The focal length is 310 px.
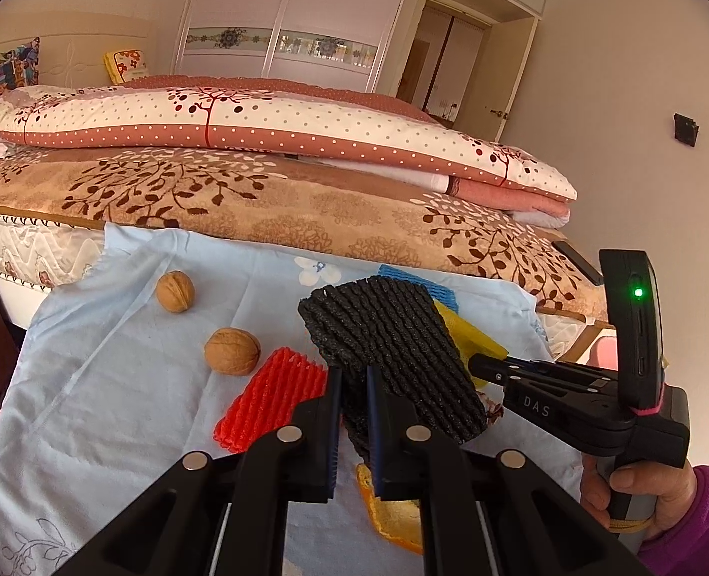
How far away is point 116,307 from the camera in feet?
0.662

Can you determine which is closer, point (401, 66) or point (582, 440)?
point (582, 440)

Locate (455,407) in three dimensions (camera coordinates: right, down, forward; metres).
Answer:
(0.049, 0.057, 0.134)

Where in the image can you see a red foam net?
(272, 397)

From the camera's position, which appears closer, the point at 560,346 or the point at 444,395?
the point at 444,395

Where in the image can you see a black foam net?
[392, 346]

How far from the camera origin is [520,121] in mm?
1954

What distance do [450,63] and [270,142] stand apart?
3.354 m

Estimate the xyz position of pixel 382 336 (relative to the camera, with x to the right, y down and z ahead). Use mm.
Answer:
(13, 23, 145)

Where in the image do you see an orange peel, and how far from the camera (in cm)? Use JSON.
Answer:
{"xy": [392, 516], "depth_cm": 13.9}

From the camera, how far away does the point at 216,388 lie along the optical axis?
0.186m

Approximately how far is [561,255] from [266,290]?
0.615 metres

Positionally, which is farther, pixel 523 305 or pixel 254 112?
pixel 254 112

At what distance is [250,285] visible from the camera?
0.279 metres

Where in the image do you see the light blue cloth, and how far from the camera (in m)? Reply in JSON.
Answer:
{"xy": [102, 391], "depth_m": 0.148}

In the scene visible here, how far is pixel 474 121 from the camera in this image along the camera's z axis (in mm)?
2555

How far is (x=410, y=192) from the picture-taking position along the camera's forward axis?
1.814ft

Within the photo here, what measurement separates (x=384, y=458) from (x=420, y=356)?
0.252 ft

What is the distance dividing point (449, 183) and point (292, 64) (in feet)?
7.129

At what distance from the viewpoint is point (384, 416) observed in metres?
0.089

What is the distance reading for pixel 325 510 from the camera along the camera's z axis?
0.464 feet
